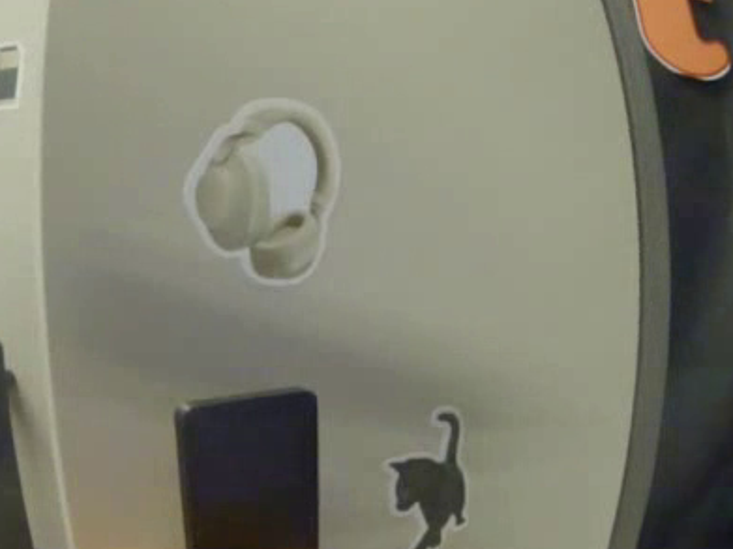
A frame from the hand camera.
**Question:** Between the spot at pixel column 25, row 443 and the spot at pixel column 657, row 512, which is at greater depth?
**Answer:** spot at pixel column 657, row 512

**Question:** What is the distance between the camera and the spot at pixel column 15, row 62, in meters? Leave out the unit.
**Answer:** 0.211

**Question:** Which is further off, the spot at pixel column 615, row 83 or the spot at pixel column 23, row 85?
**Answer:** spot at pixel column 615, row 83

**Question:** Of the spot at pixel column 632, row 293 and the spot at pixel column 709, row 75, which is a longer way from the camera?
**Answer:** spot at pixel column 709, row 75

**Question:** The spot at pixel column 15, row 62 is how far from the spot at pixel column 657, row 512, in meters? Leave out the unit.
**Answer:** 0.910

**Question:** Estimate how far the spot at pixel column 23, row 85 lies from the spot at pixel column 25, row 443 in the physical scene. Use meters. Leave out the unit.
**Answer:** 0.174

